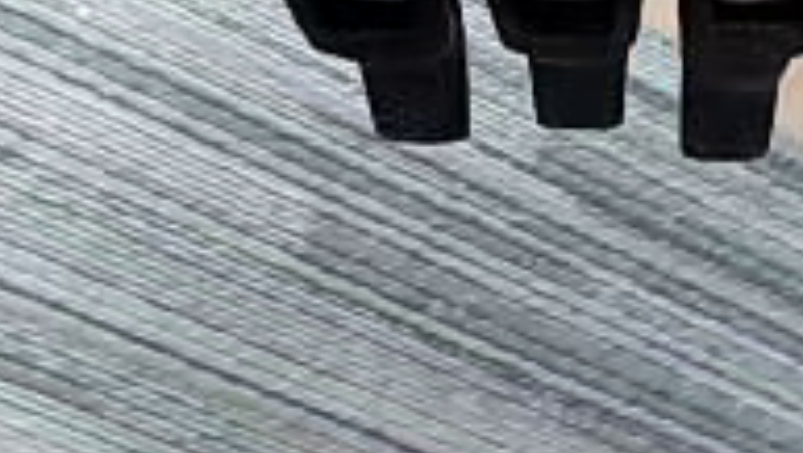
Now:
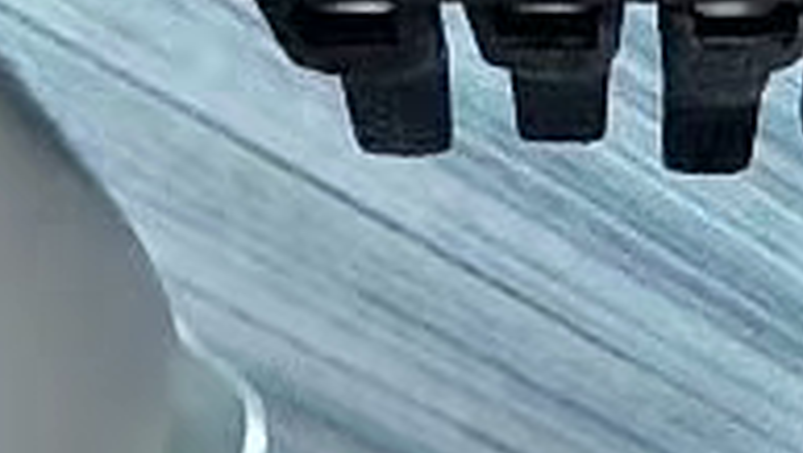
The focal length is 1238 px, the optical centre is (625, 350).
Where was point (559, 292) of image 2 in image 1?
out of view
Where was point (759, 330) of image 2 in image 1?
out of view
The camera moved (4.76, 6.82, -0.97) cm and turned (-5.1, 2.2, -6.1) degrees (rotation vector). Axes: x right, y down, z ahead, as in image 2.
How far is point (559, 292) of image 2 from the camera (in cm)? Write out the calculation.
Same point in image 1: out of view, so can't triangulate
Depth by eye: about 56.3 cm
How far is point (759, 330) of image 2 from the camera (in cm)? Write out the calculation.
Same point in image 1: out of view, so can't triangulate
Depth by eye: about 60.4 cm
